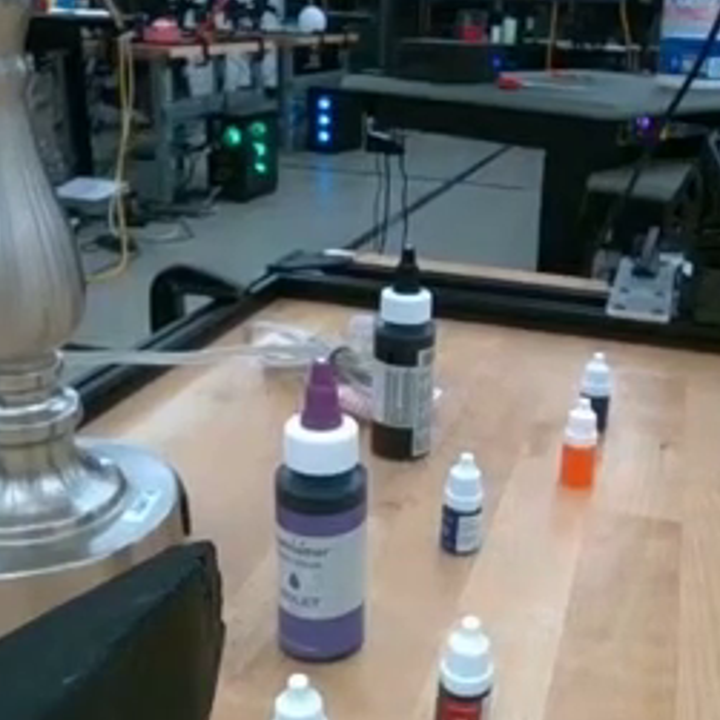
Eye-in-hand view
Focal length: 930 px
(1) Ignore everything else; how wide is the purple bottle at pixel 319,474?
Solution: 1.3 inches
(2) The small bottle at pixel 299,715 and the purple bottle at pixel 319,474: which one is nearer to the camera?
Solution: The small bottle
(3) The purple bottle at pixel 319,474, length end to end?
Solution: 4.6 inches
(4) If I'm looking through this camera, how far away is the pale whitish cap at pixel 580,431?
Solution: 20.0 inches
